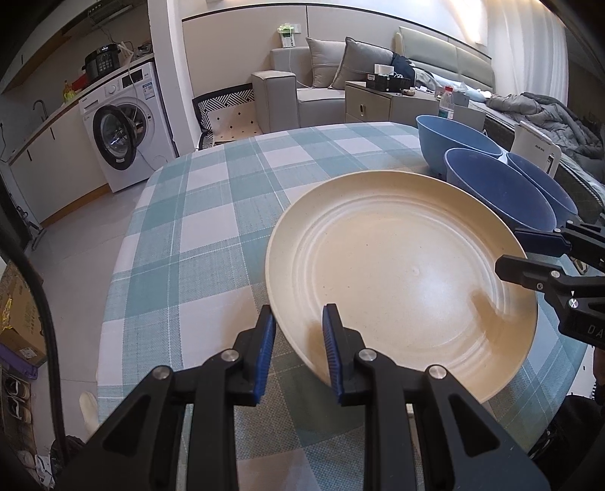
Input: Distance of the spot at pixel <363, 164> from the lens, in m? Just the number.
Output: 0.367
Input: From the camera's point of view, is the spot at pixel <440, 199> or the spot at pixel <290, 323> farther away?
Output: spot at pixel <440, 199>
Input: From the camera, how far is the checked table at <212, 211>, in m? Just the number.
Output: 0.298
